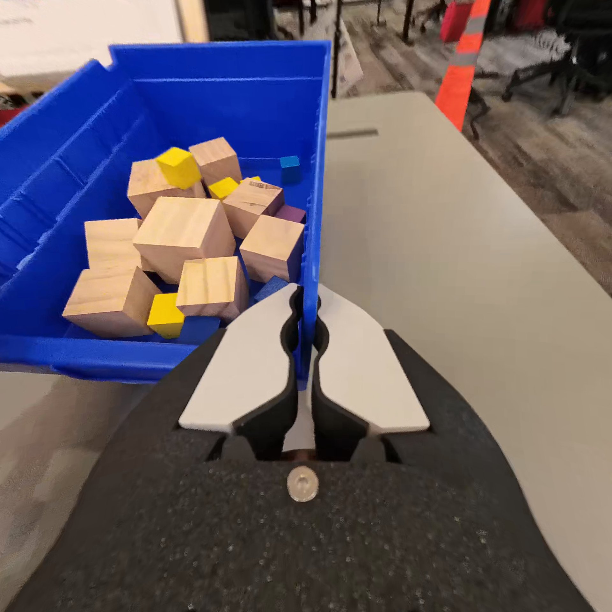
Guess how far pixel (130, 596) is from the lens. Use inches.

1.5 inches

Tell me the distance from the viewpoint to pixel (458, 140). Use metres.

0.422 metres

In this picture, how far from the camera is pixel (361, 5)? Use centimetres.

443.0 centimetres

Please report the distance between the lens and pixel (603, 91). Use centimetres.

191.0 centimetres

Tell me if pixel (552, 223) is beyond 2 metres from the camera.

no

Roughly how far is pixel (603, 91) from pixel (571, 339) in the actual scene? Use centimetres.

307.2 centimetres

